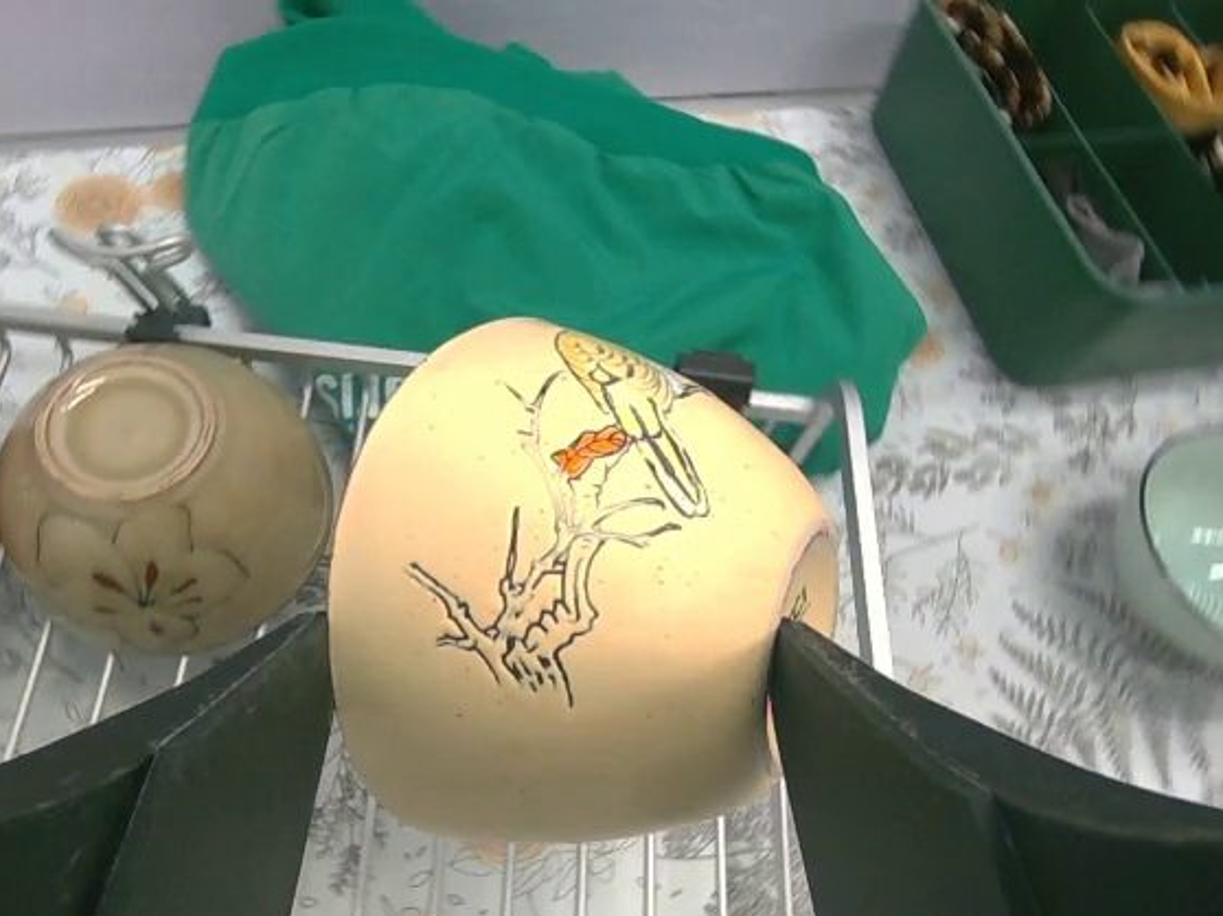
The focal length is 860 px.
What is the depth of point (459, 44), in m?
0.391
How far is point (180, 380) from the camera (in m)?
0.270
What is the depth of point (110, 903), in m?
0.073
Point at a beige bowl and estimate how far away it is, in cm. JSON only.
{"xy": [577, 551], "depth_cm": 13.3}
